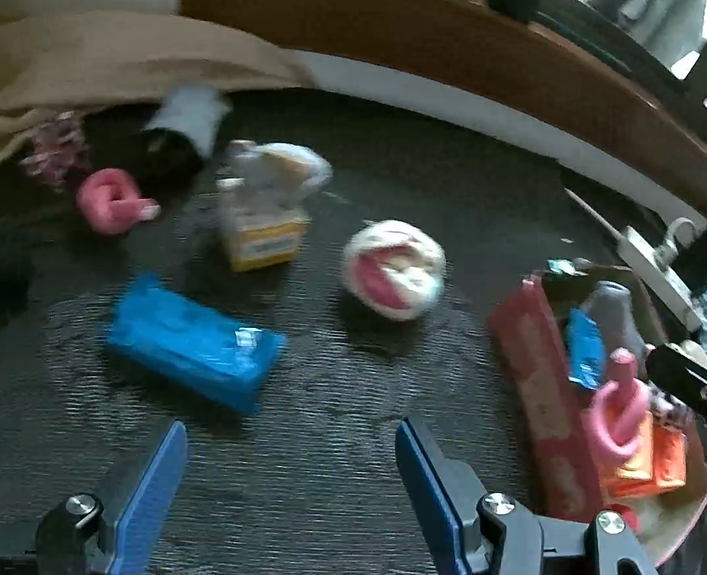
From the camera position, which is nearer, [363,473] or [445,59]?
[363,473]

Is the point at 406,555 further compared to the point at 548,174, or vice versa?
the point at 548,174

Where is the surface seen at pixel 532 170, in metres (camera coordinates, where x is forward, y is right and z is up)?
(0.468, 0.231, 0.148)

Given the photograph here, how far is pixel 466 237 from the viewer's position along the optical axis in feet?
1.19

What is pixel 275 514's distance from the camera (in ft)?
0.65

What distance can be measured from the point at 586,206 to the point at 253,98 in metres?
0.42

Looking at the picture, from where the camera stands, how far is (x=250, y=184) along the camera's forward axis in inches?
9.31

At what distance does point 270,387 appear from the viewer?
238mm

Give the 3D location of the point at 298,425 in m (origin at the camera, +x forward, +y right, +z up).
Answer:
(0.230, -0.032, -0.082)

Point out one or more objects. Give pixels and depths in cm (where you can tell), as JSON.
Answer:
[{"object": "yellow box", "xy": [261, 239], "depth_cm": 25.2}, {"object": "beige curtain", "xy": [86, 57], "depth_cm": 28.0}, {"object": "white-and-pink ball", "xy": [393, 269], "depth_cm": 26.8}, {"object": "pink ring", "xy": [113, 199]}, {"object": "blue packet", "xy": [195, 345], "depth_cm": 21.6}]

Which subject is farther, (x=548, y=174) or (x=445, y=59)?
(x=548, y=174)

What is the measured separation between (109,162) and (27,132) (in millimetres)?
101

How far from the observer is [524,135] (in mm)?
495

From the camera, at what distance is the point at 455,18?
0.36 metres

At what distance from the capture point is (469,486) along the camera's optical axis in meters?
0.08

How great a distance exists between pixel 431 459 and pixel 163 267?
231 millimetres

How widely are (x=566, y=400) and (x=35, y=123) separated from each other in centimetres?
49.2

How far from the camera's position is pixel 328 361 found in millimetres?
258
